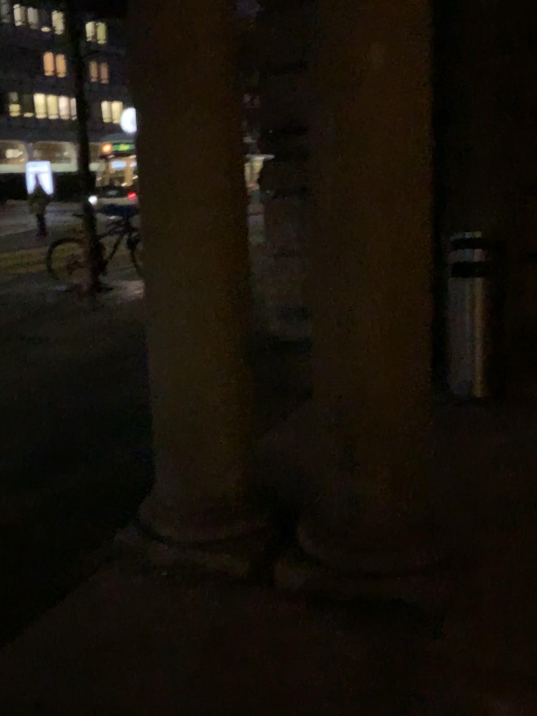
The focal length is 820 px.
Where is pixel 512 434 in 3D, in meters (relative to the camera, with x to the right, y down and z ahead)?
(1.26, 0.39, 4.34)

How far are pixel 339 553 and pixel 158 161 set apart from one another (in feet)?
5.05

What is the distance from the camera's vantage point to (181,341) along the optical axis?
3.01 m

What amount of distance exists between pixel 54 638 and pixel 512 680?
4.65ft

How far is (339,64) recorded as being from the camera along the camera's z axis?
2602 millimetres

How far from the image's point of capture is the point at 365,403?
2.78 metres

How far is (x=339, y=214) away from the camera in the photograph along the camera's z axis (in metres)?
2.71

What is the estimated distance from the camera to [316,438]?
4.28 m

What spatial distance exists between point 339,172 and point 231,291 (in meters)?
0.58

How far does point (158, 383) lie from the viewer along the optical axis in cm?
310

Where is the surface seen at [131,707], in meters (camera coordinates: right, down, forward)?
(-0.38, 0.98, 2.34)

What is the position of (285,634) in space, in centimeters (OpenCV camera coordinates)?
(5, 88, 269)

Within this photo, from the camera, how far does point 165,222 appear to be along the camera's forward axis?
2.95 metres

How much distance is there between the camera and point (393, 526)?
9.38 feet

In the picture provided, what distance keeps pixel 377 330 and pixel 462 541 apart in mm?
1038

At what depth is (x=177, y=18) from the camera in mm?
2756

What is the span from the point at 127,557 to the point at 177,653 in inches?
25.6

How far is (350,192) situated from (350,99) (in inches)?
11.5
